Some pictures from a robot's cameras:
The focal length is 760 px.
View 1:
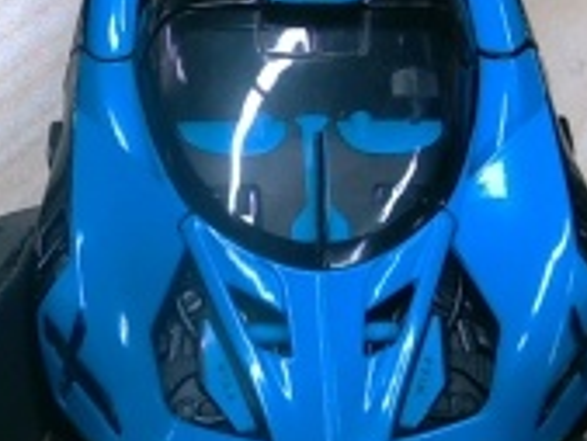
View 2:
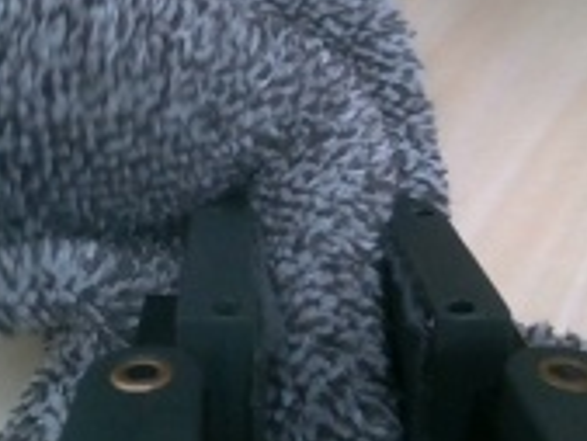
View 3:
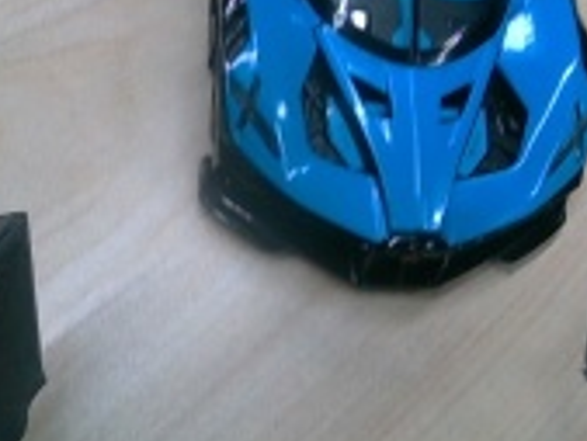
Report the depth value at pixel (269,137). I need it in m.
0.123 metres
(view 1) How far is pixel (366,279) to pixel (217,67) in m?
0.029 metres
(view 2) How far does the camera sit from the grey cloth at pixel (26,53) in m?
0.082 metres
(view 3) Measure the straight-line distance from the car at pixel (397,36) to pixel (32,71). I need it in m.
0.069 metres
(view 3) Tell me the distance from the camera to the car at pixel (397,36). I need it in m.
0.131 metres
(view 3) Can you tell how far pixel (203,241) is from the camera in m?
0.134 metres
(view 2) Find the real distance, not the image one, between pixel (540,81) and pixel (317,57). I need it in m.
0.095 metres
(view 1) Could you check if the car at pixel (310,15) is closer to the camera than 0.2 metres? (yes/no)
Yes
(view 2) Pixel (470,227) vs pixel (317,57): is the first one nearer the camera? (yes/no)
No
